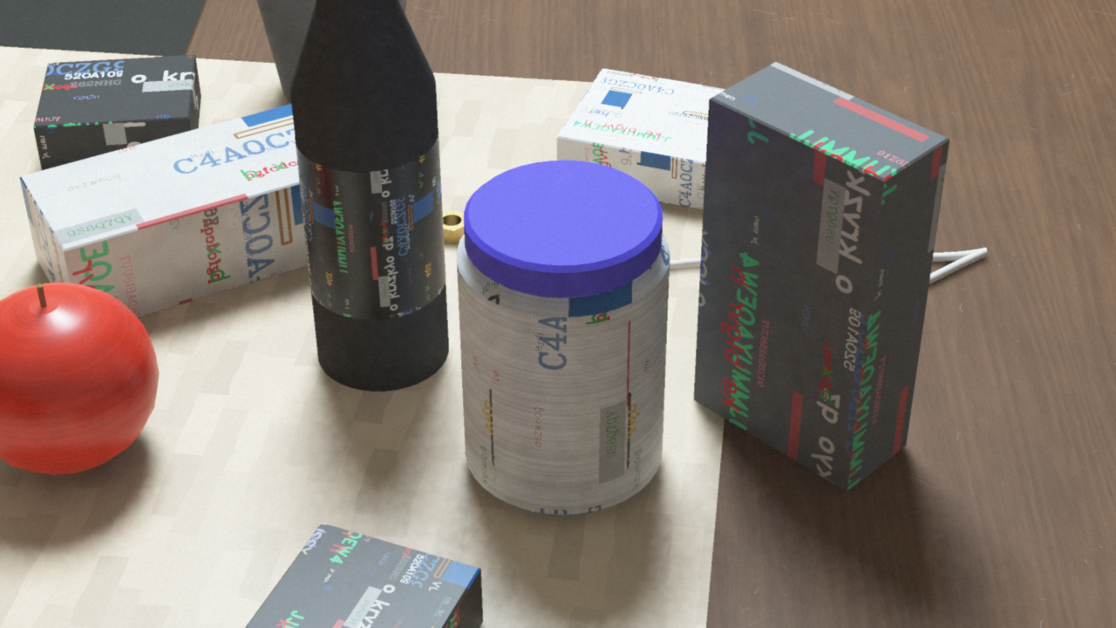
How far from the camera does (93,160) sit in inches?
34.93

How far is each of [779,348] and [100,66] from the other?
442mm

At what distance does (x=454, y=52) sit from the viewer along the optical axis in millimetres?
1070

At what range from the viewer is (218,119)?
101.1 cm

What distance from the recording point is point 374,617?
0.67 metres

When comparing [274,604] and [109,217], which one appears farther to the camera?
[109,217]

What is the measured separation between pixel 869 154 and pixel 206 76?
483 mm

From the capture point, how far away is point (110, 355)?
0.74 metres

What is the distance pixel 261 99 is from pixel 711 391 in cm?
35.5

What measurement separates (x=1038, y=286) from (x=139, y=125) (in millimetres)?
460

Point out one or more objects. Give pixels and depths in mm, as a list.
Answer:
- jar [563, 336]: 696 mm

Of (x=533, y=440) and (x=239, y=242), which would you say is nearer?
(x=533, y=440)

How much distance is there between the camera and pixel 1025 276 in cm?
89.1

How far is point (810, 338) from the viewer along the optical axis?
29.26 inches

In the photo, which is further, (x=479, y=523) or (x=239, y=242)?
(x=239, y=242)

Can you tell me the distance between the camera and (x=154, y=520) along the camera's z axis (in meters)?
0.76

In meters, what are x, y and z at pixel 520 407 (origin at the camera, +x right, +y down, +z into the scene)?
(-0.015, 0.036, 0.721)

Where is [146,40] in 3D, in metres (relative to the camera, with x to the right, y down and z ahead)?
(-0.597, -0.397, 2.694)
